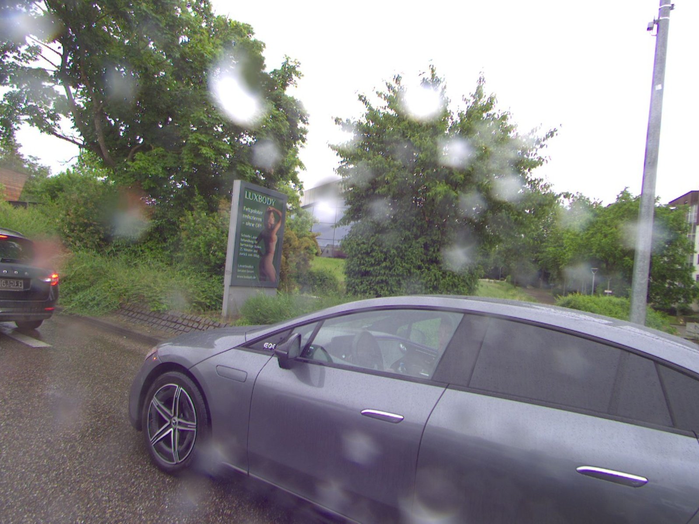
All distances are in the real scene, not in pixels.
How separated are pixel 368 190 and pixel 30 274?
207 inches

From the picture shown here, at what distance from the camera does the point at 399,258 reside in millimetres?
7325

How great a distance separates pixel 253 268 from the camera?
8.55m

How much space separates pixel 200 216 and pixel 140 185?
1.94 metres

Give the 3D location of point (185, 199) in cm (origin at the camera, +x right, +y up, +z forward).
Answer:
(-417, 153, 1099)

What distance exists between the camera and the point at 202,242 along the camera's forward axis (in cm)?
970

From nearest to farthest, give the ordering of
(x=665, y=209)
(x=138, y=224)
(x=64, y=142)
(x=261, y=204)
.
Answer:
(x=261, y=204) < (x=138, y=224) < (x=64, y=142) < (x=665, y=209)

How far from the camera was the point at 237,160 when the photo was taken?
1093 centimetres

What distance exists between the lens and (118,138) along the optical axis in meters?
12.3

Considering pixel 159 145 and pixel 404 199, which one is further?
pixel 159 145

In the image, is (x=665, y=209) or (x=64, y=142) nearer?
(x=64, y=142)

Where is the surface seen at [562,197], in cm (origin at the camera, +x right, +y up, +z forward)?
(352, 103, 720)

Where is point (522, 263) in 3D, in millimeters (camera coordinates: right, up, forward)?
(30709, -213, 76888)

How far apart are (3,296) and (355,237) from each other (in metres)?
5.42

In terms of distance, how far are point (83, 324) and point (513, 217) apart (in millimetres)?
7982

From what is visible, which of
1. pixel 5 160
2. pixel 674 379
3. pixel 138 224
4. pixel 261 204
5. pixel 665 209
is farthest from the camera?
pixel 5 160

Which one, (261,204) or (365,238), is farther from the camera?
(261,204)

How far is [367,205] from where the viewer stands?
8.30 meters

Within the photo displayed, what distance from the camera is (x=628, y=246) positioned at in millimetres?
36807

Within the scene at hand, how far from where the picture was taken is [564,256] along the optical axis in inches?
1939

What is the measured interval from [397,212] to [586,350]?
19.0 feet

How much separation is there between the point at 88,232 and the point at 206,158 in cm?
421

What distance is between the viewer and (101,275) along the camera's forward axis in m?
9.57
